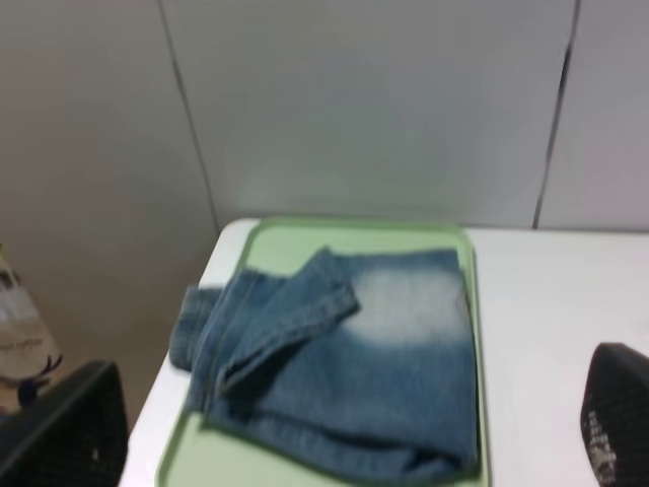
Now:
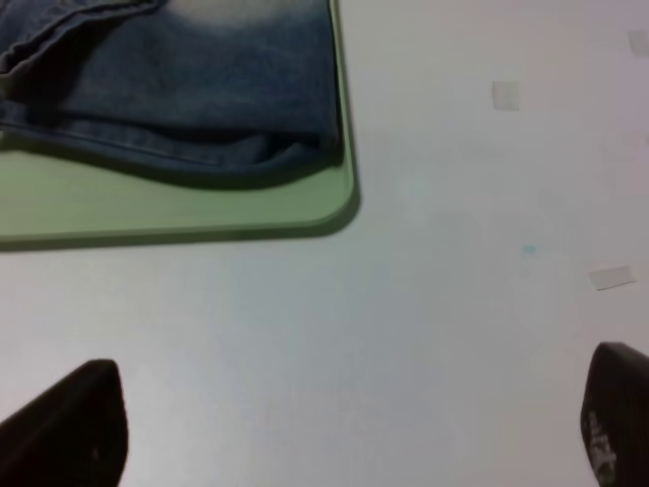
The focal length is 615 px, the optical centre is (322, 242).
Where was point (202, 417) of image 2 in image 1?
out of view
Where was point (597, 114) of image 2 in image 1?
out of view
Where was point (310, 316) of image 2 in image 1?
out of view
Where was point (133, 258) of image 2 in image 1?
out of view
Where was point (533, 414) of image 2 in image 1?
out of view
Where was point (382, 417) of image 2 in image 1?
out of view
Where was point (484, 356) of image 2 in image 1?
out of view
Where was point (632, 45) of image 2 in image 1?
out of view
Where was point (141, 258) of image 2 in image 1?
out of view
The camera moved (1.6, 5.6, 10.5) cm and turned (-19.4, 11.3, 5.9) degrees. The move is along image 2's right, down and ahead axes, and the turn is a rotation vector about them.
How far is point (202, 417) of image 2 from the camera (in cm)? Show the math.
In image 1: out of view, so can't triangulate
Depth ≈ 32.8 cm
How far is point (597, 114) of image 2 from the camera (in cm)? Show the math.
In image 1: out of view, so can't triangulate
Depth ≈ 44.1 cm
